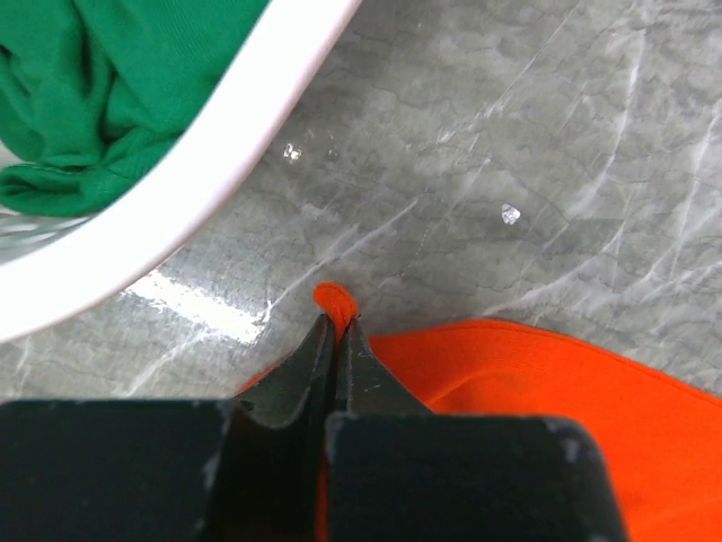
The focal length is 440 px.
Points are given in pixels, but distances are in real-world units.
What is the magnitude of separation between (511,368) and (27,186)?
0.157 metres

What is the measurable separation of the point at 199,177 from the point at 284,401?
0.041 meters

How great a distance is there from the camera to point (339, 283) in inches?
6.13

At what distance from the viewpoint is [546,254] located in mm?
159

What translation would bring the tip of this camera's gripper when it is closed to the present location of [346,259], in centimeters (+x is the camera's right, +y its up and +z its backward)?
(0.2, 2.3, -0.5)

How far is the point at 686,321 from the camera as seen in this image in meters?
0.167

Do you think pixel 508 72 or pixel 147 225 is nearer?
pixel 147 225

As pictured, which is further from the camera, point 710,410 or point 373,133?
point 710,410

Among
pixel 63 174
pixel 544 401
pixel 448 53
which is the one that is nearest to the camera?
pixel 63 174

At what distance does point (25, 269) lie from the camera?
6.3cm

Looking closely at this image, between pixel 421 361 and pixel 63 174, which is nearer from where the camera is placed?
pixel 63 174

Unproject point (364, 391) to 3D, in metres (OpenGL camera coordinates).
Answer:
(0.001, -0.023, -0.085)

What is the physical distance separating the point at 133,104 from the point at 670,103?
16.9 cm

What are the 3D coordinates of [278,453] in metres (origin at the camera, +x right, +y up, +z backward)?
(-0.009, -0.019, -0.047)

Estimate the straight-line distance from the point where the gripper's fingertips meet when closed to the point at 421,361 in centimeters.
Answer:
3.3

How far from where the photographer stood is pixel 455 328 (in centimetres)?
16.0

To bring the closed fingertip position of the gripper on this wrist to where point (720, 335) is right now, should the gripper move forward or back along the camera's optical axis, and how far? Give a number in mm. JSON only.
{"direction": "forward", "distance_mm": 20}

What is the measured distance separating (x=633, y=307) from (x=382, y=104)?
4.69 inches

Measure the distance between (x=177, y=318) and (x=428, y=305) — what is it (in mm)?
89

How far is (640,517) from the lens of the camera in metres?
0.175

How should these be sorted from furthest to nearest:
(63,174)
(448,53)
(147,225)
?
1. (448,53)
2. (63,174)
3. (147,225)

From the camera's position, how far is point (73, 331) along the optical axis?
0.153 meters

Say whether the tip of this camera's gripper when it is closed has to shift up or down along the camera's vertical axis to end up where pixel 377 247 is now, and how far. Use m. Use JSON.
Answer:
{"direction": "up", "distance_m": 0.027}

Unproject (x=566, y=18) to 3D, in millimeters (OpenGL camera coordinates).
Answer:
(69, 84, -145)

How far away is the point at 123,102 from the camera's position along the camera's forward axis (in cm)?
9.8

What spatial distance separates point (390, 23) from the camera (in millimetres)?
141

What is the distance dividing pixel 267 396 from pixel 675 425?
17.1 cm
